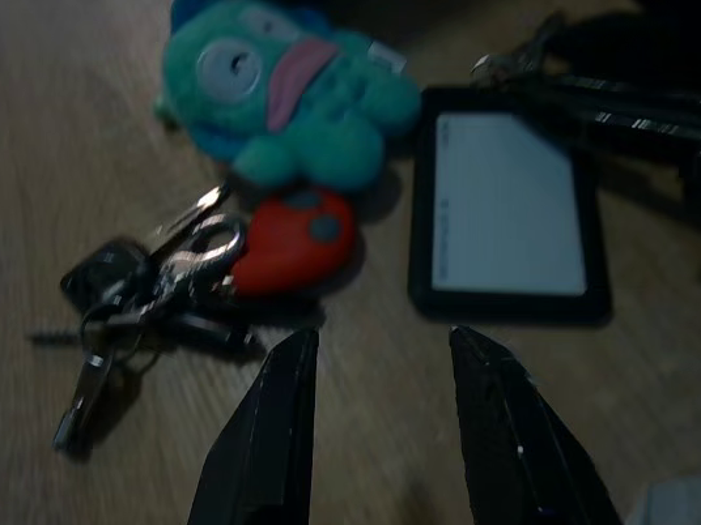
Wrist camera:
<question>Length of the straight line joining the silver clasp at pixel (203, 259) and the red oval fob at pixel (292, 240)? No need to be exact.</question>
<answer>38 mm</answer>
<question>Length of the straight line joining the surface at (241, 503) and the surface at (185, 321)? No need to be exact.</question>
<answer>134 mm</answer>
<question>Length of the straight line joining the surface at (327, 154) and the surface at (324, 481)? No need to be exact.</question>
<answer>115 mm</answer>
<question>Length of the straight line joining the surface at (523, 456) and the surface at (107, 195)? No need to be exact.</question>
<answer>222 mm</answer>
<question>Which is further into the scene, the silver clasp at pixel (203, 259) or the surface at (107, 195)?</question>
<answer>The surface at (107, 195)</answer>
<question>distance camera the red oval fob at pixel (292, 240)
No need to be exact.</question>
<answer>194 mm</answer>
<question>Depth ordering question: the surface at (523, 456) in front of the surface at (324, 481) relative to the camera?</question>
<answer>Yes</answer>
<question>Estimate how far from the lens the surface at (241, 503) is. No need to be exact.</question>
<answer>66 mm</answer>
